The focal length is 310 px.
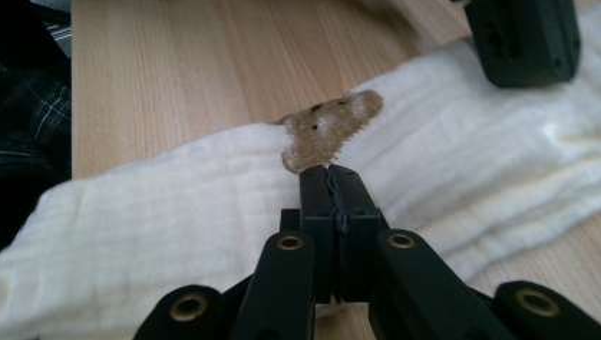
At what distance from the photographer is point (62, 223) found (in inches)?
3.92

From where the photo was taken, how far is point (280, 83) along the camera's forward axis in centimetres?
14.2

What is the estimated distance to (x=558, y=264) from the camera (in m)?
0.10

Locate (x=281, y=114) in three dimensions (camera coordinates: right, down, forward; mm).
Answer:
(-8, -24, 135)

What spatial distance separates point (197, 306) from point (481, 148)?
8.9 centimetres

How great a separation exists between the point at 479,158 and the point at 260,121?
84 mm

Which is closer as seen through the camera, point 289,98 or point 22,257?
point 22,257

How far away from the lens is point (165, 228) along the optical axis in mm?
96

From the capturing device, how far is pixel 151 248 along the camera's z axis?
0.305 feet

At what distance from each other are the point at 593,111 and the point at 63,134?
29.1 cm

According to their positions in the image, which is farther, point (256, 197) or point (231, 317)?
point (256, 197)

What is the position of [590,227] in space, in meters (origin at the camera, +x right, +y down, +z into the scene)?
(0.097, 0.019, 0.104)

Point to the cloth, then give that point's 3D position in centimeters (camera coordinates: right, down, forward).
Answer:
[174,234], at (-3.8, 2.0, 9.5)

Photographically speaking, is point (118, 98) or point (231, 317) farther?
point (118, 98)

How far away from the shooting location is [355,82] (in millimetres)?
138

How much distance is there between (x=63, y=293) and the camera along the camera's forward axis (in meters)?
0.09

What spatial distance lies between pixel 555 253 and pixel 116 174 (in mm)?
158

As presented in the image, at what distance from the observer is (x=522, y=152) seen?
92mm
